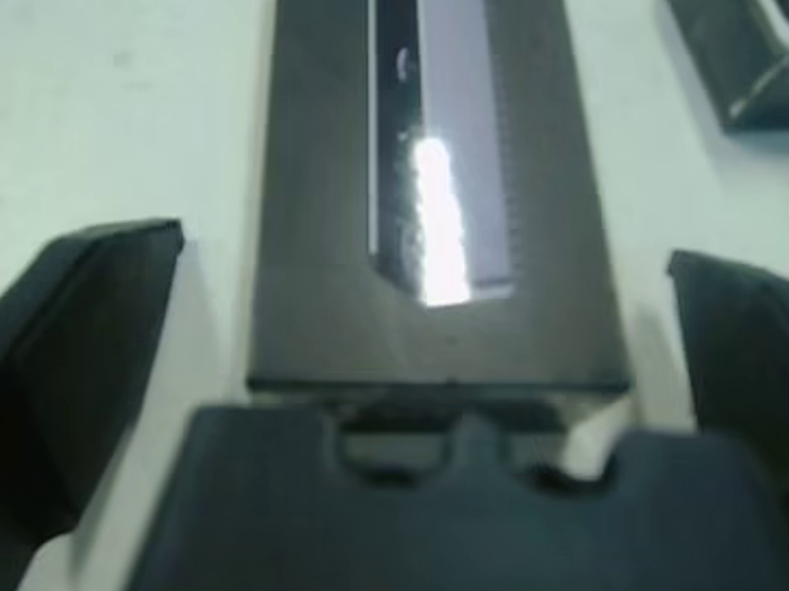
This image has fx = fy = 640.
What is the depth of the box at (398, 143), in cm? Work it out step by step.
True size ≈ 5.7 cm
Endpoints: (266, 134), (589, 158)
Apparent size = √((589 - 266)² + (158 - 134)²) = 324 px
Distance = focal length · true size / apparent size = 640 · 5.7 / 324 = 11.3 cm
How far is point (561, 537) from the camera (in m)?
0.049
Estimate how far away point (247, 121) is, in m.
0.141
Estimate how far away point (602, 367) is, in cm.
9.7
